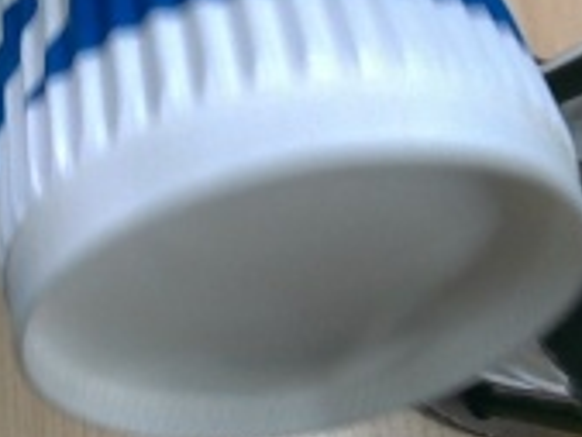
Query: What's the camera depth reading for the surface at (294, 70), in metres?
Result: 0.06 m
Query: Is it more than 0.09 m from the camera to the surface at (532, 356)? Answer yes or no.
Result: yes
Query: Give me the depth of the surface at (346, 139). In metres, please.
Result: 0.06 m
Query: how far apart the surface at (346, 139) and the surface at (321, 29)
In metres, please.
Result: 0.01 m
Query: How far away from the viewer does the surface at (321, 29) sit, in metres?
Result: 0.06 m
Query: What depth would a depth sensor at the camera report for the surface at (63, 15), in metres?
Result: 0.07 m
